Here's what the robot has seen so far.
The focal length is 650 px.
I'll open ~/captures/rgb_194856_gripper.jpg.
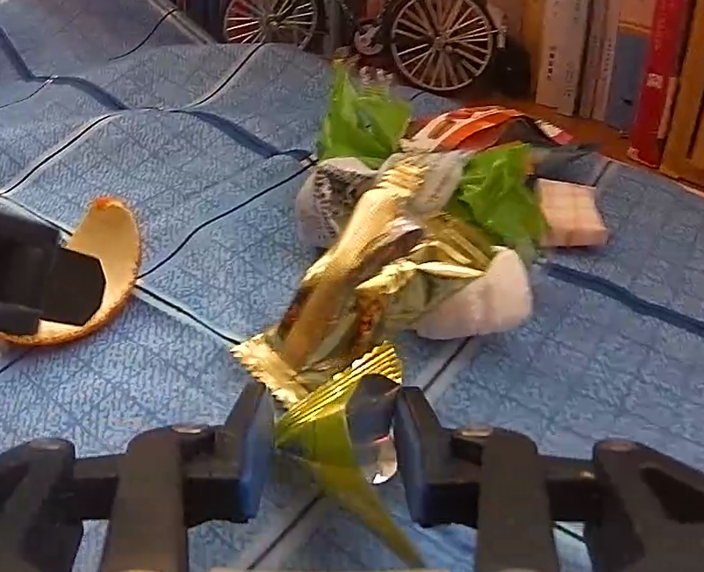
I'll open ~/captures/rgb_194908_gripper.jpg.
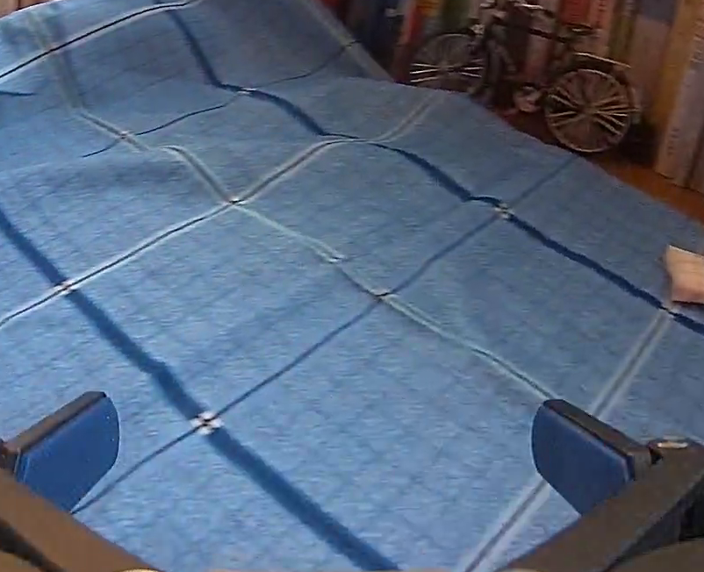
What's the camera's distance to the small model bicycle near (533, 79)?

466 mm

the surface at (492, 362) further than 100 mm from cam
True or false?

true

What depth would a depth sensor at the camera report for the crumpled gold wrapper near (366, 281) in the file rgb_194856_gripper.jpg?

180 mm

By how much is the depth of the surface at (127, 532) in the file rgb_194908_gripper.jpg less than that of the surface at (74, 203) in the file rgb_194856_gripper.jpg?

70 mm

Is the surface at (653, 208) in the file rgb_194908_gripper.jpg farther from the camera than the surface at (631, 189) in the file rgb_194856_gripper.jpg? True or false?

true

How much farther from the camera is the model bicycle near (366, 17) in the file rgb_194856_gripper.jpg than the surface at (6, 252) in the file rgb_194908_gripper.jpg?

88 mm

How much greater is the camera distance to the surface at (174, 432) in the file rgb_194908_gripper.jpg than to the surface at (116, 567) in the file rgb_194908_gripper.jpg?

178 mm

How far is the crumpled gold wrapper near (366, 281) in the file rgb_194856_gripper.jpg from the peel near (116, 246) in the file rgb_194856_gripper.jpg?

96 mm

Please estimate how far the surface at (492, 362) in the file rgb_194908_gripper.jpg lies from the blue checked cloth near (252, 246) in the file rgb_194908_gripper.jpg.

132 mm

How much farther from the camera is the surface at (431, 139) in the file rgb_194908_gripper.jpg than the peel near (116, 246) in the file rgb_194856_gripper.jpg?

201 mm

